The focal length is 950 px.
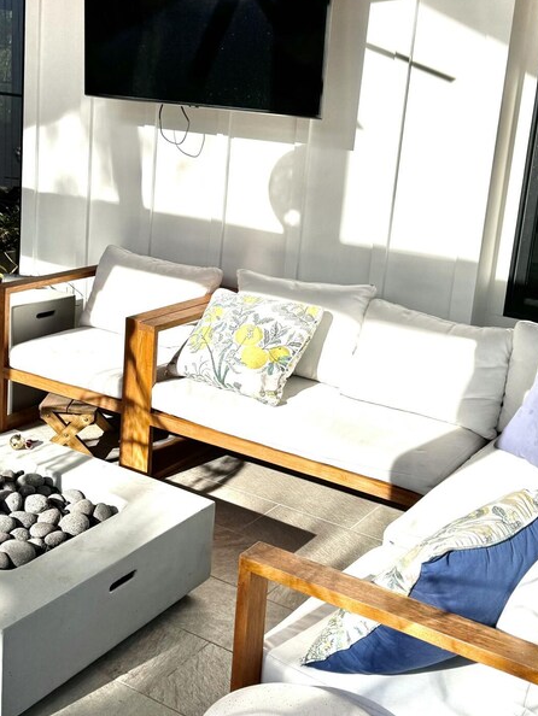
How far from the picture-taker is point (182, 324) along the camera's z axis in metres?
4.17

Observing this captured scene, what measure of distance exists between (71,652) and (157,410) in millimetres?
1464

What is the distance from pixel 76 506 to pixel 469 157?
7.17 ft

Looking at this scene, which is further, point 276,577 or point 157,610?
point 157,610

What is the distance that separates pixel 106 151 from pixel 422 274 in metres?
1.84

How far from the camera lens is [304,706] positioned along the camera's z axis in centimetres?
196

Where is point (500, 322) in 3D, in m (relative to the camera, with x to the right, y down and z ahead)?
(1.00, -0.16, 4.17)

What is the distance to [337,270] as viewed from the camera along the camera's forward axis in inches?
173

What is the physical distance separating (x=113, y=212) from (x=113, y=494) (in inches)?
89.8

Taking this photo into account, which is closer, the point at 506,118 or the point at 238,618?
the point at 238,618

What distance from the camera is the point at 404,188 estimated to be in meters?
4.15

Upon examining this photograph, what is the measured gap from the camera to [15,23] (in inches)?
214

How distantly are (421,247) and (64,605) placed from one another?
233cm

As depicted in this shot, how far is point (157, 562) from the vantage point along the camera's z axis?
9.37 ft

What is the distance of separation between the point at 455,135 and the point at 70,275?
1953 mm

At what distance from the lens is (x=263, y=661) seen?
7.19 feet

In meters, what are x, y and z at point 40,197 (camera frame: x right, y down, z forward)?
(-1.27, -0.90, 5.20)

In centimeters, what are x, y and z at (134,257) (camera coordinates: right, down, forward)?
(-66, -50, 462)

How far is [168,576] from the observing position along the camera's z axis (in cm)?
293

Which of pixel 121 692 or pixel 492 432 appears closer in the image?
pixel 121 692

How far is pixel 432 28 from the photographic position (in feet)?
12.9

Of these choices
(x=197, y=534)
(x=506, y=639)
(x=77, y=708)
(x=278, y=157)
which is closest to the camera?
(x=506, y=639)

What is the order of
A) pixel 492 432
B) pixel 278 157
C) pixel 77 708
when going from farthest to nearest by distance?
pixel 278 157
pixel 492 432
pixel 77 708
